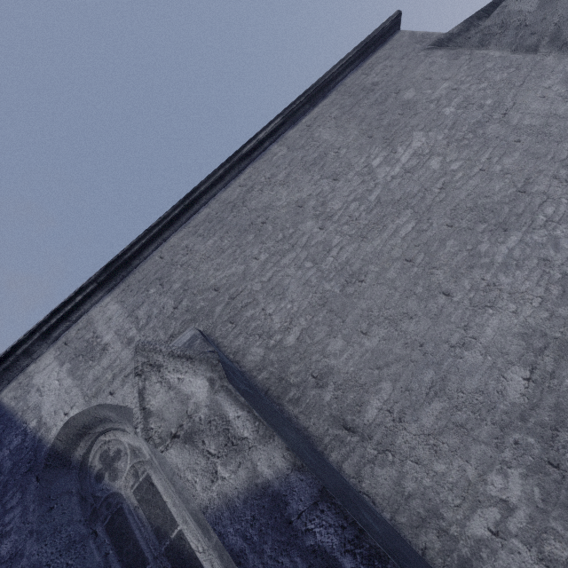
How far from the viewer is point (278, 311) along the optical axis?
3201 millimetres

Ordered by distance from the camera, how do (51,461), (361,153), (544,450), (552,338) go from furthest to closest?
1. (361,153)
2. (51,461)
3. (552,338)
4. (544,450)

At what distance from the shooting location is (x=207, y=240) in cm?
402

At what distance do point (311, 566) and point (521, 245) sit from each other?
330 centimetres

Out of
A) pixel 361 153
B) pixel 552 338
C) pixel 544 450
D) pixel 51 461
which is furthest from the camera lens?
pixel 361 153

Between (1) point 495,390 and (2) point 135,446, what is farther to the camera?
(2) point 135,446

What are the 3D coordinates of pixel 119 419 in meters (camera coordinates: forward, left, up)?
(3.16, 1.83, -1.51)

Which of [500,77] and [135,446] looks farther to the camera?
[500,77]

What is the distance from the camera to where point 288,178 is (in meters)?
4.27

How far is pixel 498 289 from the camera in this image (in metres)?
2.76

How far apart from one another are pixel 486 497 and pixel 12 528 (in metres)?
4.18

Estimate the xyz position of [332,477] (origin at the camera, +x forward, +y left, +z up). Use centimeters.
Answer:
(183, -31, -125)

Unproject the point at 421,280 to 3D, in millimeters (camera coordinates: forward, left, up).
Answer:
(2988, -1443, 42)

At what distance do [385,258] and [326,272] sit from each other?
681mm

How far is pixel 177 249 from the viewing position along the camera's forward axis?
4074 millimetres

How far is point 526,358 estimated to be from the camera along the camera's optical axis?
2.42 m

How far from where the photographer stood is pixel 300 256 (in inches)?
138

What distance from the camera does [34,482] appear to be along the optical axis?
2.88 metres

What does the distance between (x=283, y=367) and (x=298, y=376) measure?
0.18 metres

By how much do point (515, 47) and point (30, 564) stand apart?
8.83m

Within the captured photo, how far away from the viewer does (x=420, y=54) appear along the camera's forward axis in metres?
5.10

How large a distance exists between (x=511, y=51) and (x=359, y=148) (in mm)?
3028

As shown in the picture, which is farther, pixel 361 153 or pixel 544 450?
pixel 361 153
